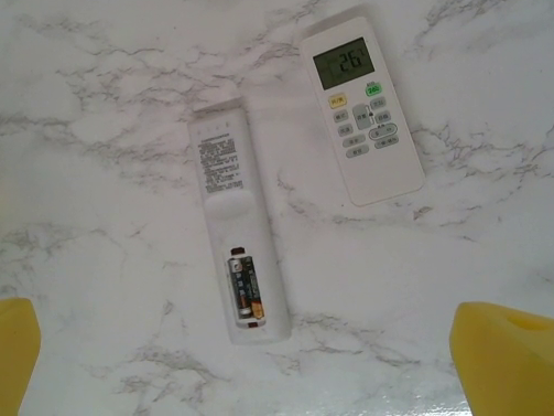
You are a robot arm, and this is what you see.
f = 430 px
The real-world length of the long white remote control comes to approximately 191 mm.
The shorter white remote has a depth from the camera of 305 mm.
The width of the long white remote control is 49 mm.
The long white remote control sits 334 mm from the camera.
